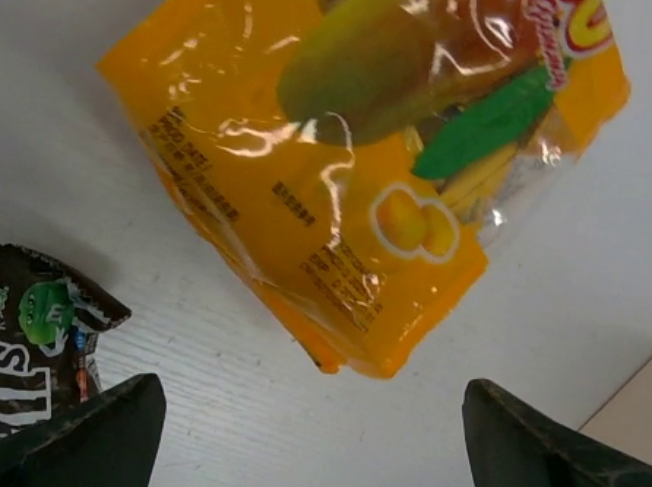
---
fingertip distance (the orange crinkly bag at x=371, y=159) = 68 millimetres.
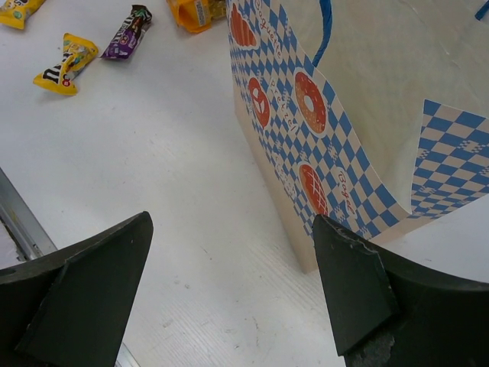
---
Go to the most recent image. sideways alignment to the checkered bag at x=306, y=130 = 54 millimetres right.
